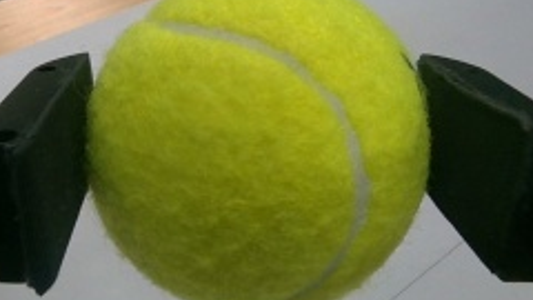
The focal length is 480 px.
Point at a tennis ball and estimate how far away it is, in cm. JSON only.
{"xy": [258, 123], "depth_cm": 7.9}
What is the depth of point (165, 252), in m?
0.090
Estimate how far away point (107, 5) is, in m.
0.443
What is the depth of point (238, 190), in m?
0.081
